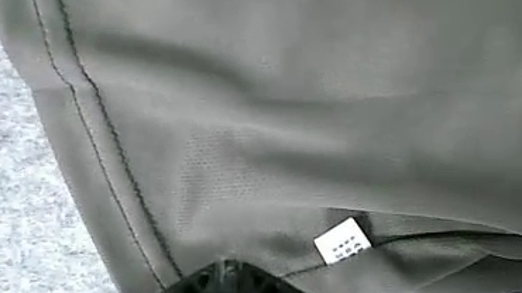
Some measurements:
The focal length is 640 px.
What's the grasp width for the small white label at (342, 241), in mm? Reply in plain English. The physical width of the small white label at (342, 241) comes out to 15 millimeters.
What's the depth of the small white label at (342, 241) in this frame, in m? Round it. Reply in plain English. The distance between the lens and the small white label at (342, 241) is 0.20 meters.
